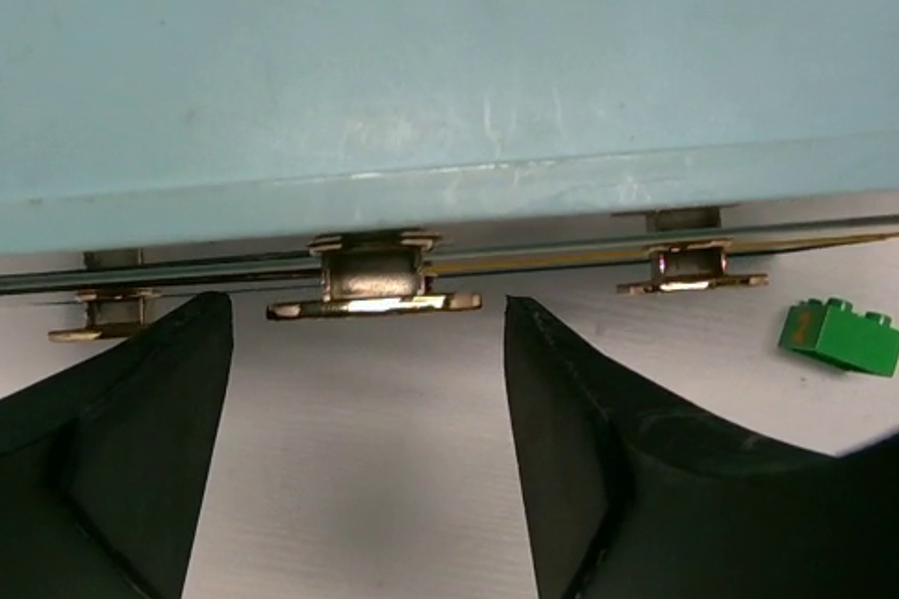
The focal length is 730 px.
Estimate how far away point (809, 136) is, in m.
0.097
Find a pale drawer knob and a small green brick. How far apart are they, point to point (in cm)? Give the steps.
Pale drawer knob: at (373, 277), depth ≈ 13.1 cm
Small green brick: at (840, 334), depth ≈ 28.7 cm
Difference across the image ≈ 18.5 cm
Depth difference = 28.7 − 13.1 = 15.6 cm
Straight-line distance = √(difference across the image² + depth difference²) = √(18.5² + 15.6²) = 24.2 cm
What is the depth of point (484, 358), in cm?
32.5
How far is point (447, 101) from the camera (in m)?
0.101
